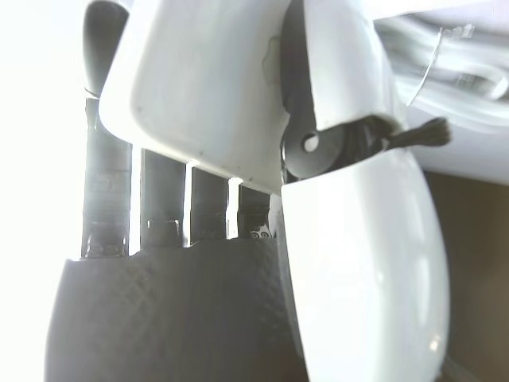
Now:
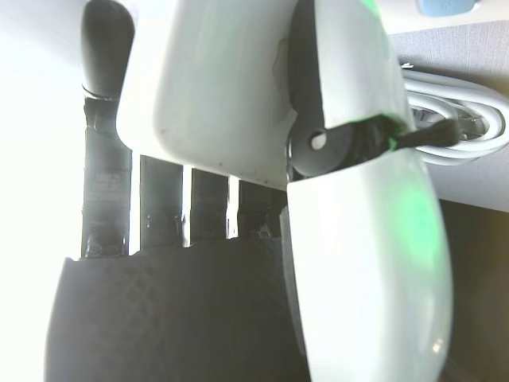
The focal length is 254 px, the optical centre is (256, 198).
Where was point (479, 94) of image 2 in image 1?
out of view
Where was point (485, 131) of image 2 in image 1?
out of view
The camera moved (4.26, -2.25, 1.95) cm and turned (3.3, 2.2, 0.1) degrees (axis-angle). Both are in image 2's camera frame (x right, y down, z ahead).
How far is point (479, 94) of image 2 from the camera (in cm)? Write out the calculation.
In image 1: out of view, so can't triangulate
Depth ≈ 14.9 cm
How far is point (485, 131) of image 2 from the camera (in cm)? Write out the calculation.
In image 1: out of view, so can't triangulate
Depth ≈ 16.8 cm
